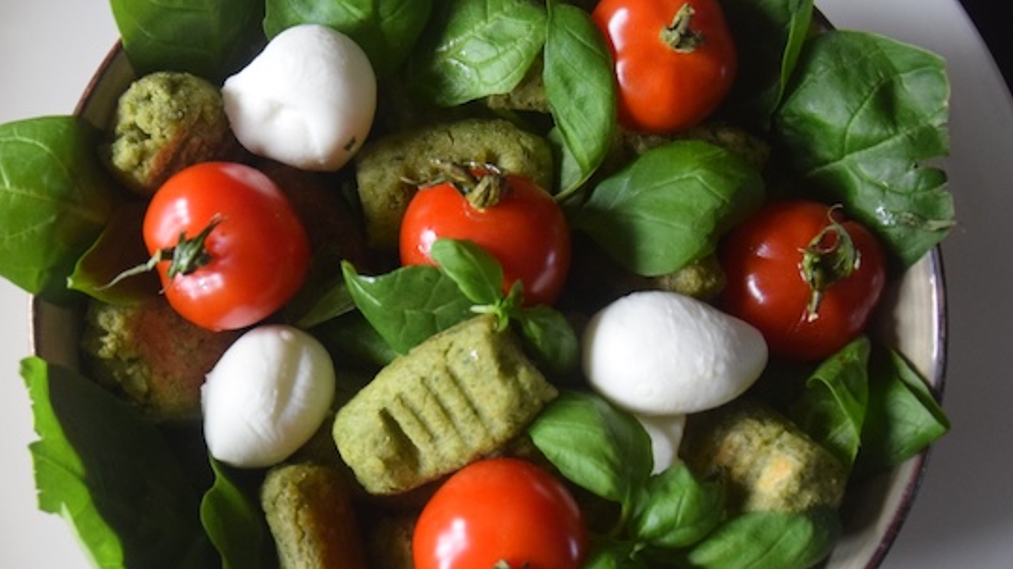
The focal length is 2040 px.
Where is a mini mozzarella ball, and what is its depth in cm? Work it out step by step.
Position in the image: (671, 353)
Edge pixels: (582, 347), (767, 360)
Size in the image = sqrt((767 - 582)^2 + (360 - 347)^2) = 185 px
Real size: about 3.6 cm
Distance = focal length * real size / size in the image = 2040 * 3.6 / 185 = 39.7 cm
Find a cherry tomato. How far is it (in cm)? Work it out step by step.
Position in the image: (803, 277)
Edge pixels: (722, 240), (872, 309)
Size in the image = sqrt((872 - 722)^2 + (309 - 240)^2) = 165 px
Real size: about 3.3 cm
Distance = focal length * real size / size in the image = 2040 * 3.3 / 165 = 40.8 cm
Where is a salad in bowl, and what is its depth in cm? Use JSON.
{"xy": [473, 298], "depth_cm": 38.9}
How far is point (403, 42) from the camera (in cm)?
41.6
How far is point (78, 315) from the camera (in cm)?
41.2
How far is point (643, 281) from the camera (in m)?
0.41
